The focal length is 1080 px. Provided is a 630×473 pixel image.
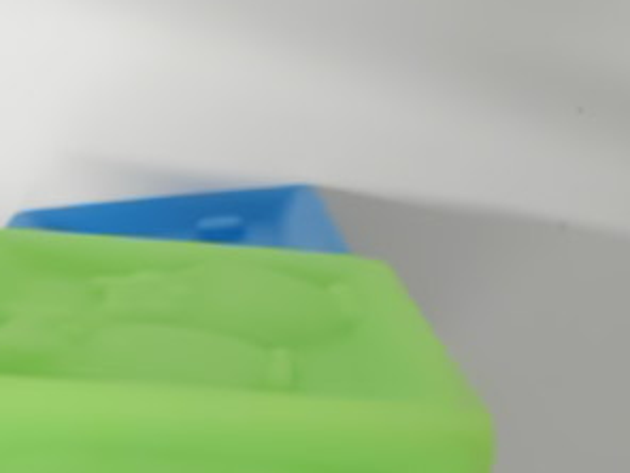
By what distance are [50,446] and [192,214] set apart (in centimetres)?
9.4

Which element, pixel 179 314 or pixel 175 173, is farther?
pixel 175 173

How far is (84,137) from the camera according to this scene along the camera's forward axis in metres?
0.184

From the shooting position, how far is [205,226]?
173 millimetres

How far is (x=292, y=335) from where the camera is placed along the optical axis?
11.1 centimetres

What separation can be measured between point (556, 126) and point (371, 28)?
1.42 inches

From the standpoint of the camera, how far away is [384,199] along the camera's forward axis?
0.630ft

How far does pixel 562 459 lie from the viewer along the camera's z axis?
0.681ft

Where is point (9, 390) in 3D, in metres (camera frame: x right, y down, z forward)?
(-0.026, 0.013, 0.088)

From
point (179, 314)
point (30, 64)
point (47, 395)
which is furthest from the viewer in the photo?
point (30, 64)

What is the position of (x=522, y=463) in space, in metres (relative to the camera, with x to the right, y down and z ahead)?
(0.039, 0.043, 0.207)

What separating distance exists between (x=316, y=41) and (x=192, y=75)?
21mm

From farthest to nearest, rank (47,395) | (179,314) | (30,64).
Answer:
1. (30,64)
2. (179,314)
3. (47,395)

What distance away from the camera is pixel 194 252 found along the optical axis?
13.5 cm

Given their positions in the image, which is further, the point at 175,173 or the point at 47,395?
the point at 175,173

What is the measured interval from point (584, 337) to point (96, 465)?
0.131 m

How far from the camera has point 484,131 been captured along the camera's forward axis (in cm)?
19.1

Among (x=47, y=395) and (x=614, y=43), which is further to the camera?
(x=614, y=43)

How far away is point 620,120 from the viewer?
0.632 feet

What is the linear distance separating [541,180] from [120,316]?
0.104m

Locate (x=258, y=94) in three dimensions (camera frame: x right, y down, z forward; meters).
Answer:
(-0.010, -0.024, 0.185)

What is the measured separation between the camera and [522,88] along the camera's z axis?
0.190 m
